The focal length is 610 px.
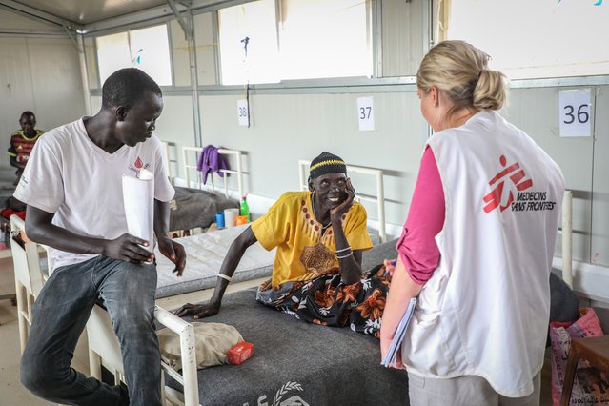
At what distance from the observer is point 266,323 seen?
8.91 ft

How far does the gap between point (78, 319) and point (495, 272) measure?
144cm

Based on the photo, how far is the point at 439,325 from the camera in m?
1.52

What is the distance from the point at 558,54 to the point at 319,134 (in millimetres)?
1986

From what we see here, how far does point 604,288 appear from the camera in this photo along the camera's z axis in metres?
3.06

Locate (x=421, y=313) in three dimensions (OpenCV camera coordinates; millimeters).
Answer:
(298, 280, 1554)

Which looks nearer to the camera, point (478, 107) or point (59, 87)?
point (478, 107)

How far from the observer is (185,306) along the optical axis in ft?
9.14

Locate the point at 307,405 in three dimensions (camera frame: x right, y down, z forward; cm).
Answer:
(1, 75, 226)

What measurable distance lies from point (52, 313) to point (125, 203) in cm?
49

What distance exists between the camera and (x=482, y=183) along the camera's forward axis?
1.43 meters

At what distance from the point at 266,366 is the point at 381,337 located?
2.67 feet

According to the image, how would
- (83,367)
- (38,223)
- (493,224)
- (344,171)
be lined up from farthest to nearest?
(83,367) → (344,171) → (38,223) → (493,224)

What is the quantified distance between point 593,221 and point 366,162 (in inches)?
64.2

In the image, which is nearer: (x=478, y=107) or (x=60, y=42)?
(x=478, y=107)

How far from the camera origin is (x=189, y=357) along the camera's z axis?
1.85 metres

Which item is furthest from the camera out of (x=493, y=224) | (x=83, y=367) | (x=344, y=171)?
(x=83, y=367)

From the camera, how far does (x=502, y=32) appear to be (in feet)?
10.8

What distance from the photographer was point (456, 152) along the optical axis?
1424mm

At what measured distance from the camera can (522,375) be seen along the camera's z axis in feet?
4.97

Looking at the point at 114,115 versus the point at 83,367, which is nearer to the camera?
the point at 114,115

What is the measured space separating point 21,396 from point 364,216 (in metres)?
2.02

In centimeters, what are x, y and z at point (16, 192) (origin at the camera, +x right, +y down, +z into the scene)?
(-96, -3, 203)
